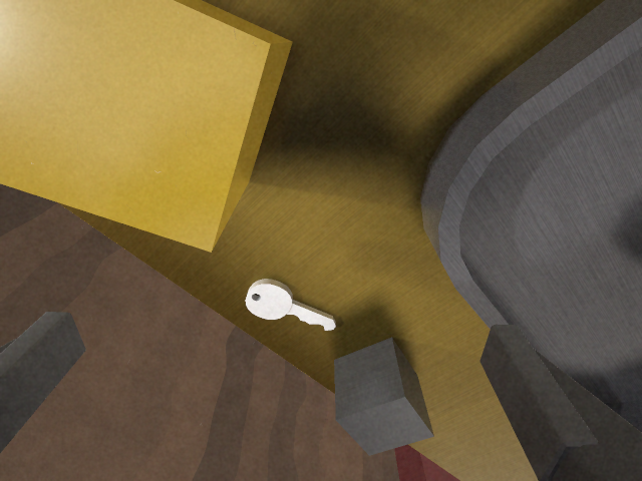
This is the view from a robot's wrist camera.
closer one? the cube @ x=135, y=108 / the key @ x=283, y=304 The cube
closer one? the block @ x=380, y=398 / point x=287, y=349 The block @ x=380, y=398
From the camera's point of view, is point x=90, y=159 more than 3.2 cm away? Yes
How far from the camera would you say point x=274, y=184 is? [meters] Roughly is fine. 0.13 m
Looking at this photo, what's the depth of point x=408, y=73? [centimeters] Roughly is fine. 11 cm
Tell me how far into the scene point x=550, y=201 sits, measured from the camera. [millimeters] 125 mm
